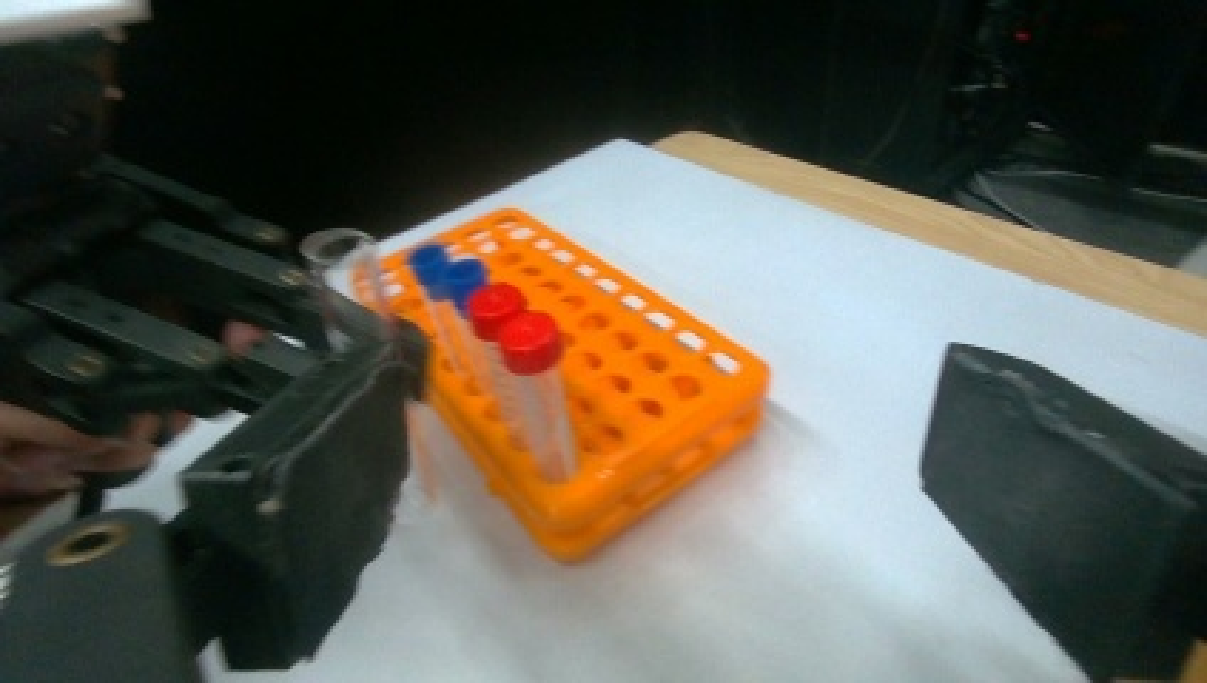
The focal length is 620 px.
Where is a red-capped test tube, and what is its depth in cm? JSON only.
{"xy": [530, 334], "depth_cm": 19.5}
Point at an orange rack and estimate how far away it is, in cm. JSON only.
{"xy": [664, 382], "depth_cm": 27.9}
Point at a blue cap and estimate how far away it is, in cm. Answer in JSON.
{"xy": [468, 268], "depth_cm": 22.8}
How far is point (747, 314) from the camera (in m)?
0.386
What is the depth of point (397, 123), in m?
1.035
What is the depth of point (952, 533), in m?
0.256
